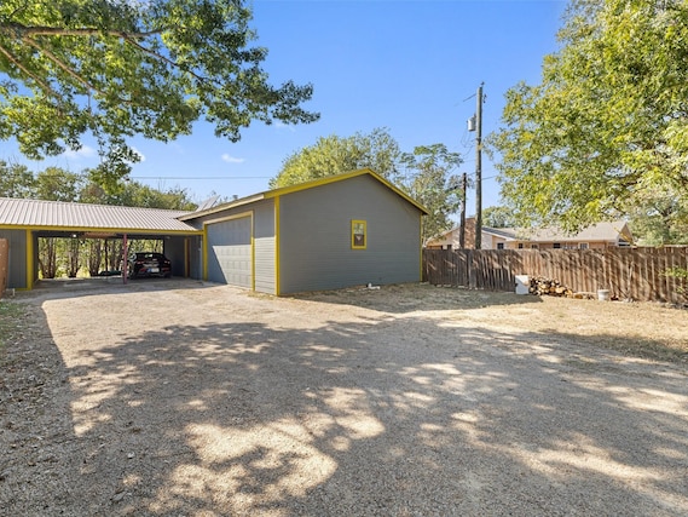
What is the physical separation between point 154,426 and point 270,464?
46.1 inches

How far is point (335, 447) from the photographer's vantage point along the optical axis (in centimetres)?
251

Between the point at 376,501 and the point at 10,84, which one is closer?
the point at 376,501

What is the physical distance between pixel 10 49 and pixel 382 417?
30.1 ft

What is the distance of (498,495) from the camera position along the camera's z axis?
201 centimetres

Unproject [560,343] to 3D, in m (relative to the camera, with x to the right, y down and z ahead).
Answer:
(3.43, 1.34, 5.51)

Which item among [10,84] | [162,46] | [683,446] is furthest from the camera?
[10,84]

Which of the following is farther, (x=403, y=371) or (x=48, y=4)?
(x=48, y=4)

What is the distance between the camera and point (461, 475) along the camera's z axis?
2205 mm

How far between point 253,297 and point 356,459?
8.52 metres

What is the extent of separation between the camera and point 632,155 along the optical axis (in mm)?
6650

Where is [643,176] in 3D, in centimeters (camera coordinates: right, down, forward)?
(571, -157, 666)

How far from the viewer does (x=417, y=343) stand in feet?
17.9

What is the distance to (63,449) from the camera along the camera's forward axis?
8.05ft

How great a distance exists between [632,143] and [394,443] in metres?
9.36

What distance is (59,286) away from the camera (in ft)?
44.8

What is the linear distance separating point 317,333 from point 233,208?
8.14 metres

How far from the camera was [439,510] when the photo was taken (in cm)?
189

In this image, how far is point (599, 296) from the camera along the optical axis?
397 inches

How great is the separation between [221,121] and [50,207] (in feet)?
40.6

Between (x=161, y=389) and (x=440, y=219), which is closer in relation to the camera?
(x=161, y=389)

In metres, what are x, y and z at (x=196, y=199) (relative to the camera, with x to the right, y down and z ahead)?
(-13.79, -5.52, 31.71)

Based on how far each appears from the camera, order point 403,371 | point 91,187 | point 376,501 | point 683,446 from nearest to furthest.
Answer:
point 376,501 → point 683,446 → point 403,371 → point 91,187
